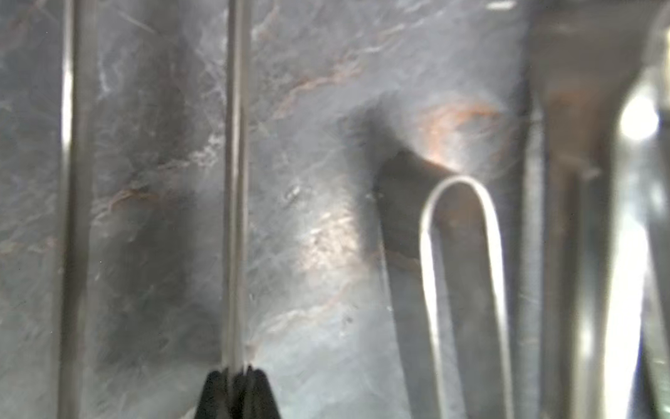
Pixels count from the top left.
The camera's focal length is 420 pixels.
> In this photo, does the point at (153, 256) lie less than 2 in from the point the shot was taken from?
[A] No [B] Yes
A
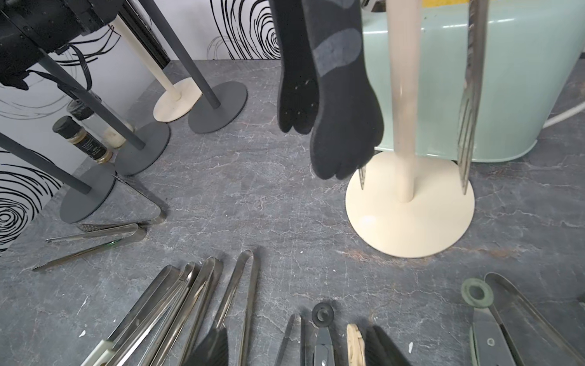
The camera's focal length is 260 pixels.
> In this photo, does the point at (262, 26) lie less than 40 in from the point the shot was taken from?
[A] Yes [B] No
A
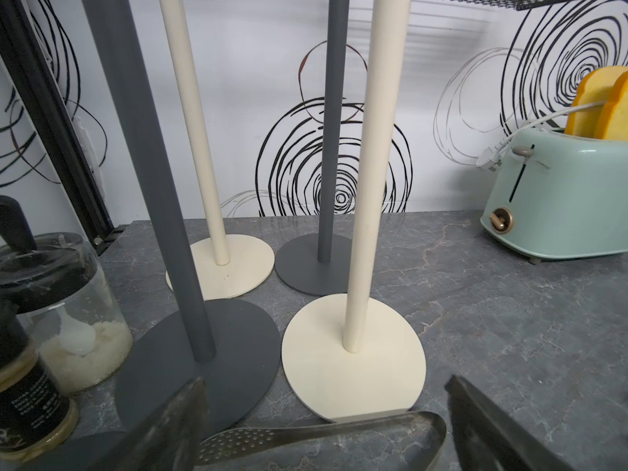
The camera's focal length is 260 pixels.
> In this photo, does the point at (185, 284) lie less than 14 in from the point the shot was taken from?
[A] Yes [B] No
A
